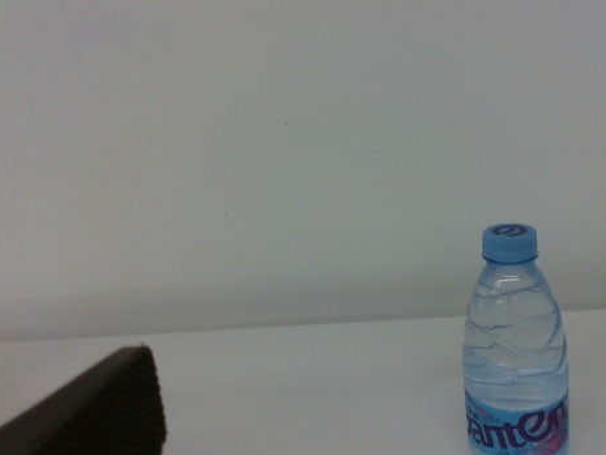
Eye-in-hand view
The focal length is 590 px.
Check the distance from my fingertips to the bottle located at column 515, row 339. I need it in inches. 9.4 inches
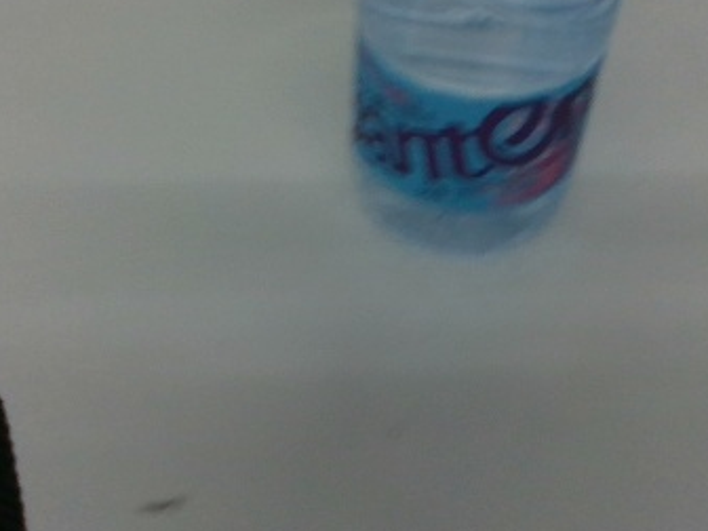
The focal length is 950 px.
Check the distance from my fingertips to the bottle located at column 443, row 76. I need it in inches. 5.0 inches
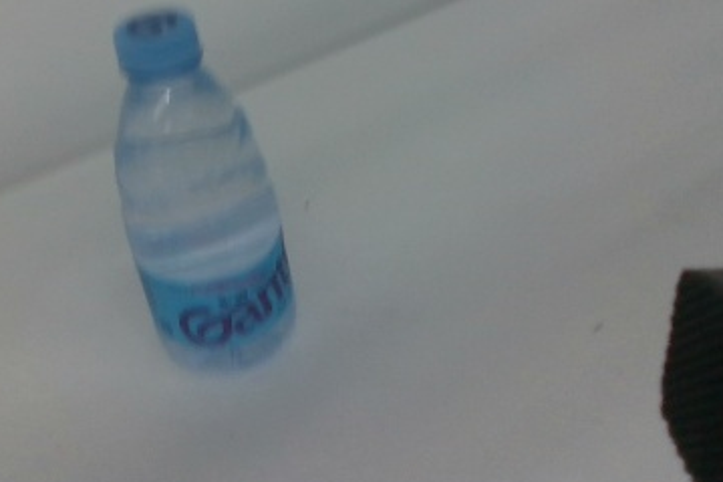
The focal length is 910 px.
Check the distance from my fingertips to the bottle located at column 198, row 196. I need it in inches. 9.2 inches
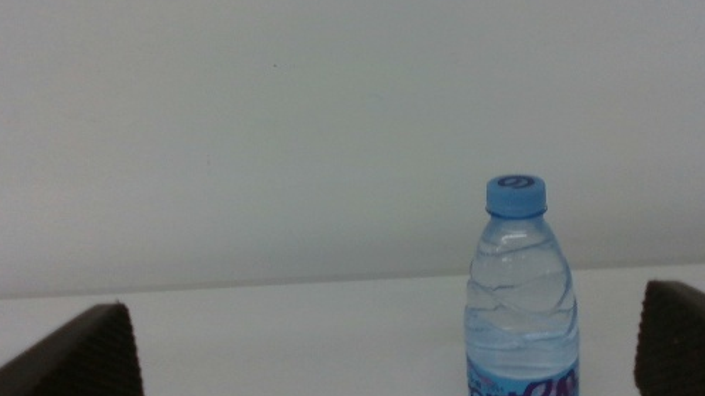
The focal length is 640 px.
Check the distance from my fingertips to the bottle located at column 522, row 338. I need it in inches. 9.7 inches
